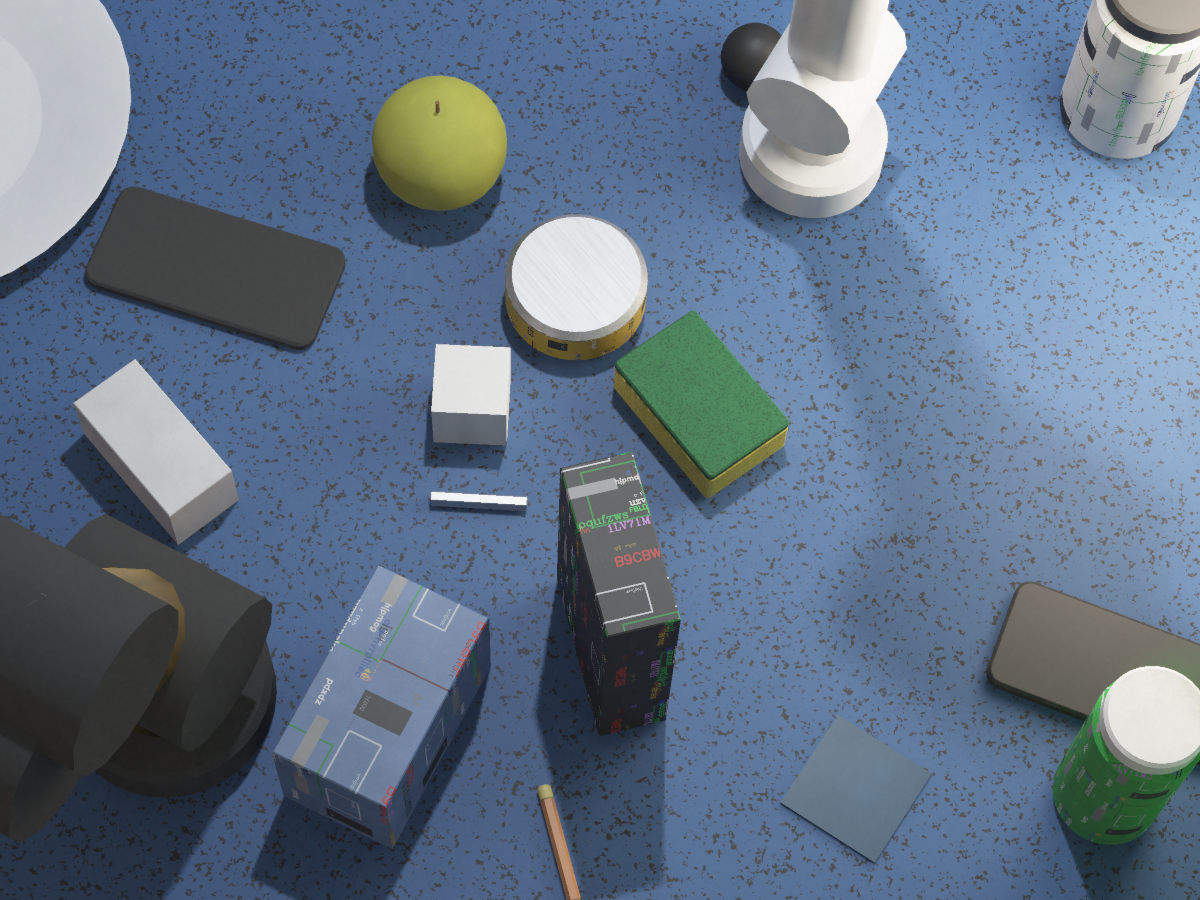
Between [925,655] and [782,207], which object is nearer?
[925,655]

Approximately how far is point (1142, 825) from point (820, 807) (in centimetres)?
17.7

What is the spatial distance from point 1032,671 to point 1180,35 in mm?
377

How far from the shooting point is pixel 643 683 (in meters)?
1.485

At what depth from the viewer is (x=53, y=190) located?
1.671 m

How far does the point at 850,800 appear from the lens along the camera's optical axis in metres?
1.539

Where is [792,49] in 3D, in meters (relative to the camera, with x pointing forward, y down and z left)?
(1.576, -0.230, -0.111)

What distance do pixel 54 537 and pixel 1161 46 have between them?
0.704 m

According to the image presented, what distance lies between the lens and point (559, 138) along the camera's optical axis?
1.709 m

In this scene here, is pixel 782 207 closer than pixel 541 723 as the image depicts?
No

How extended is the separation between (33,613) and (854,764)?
1.654ft

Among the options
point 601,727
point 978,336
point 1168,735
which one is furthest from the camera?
point 978,336

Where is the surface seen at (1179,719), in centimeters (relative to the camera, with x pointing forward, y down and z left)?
(141.5, 13.9, -29.9)

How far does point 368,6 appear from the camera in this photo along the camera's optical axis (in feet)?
5.724

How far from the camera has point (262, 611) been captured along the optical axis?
4.772 feet

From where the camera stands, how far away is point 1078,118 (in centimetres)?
169.4

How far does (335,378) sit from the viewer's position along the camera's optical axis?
1638mm
